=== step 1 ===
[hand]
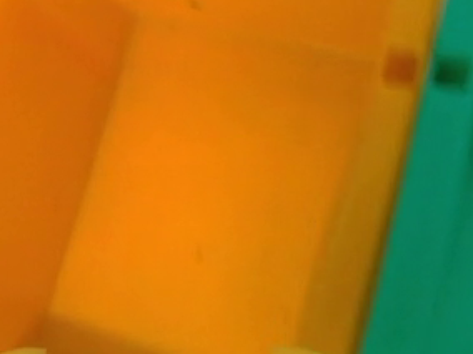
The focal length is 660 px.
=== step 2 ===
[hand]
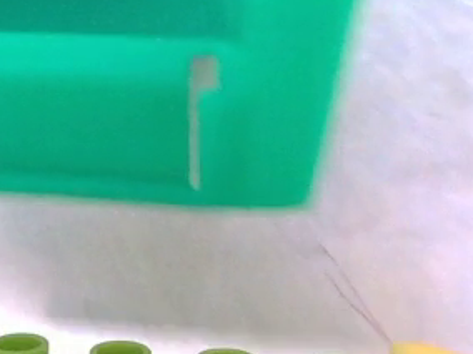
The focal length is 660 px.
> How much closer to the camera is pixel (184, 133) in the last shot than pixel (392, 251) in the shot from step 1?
53 mm.
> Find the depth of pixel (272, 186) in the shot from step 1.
218 mm.
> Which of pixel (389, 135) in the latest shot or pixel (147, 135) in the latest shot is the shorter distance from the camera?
Pixel (147, 135) in the latest shot.
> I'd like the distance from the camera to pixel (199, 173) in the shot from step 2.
84 mm.
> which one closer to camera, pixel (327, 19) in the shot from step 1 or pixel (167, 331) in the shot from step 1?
Pixel (327, 19) in the shot from step 1.
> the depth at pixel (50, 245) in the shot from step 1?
224 mm.
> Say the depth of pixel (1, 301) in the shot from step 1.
206 mm.
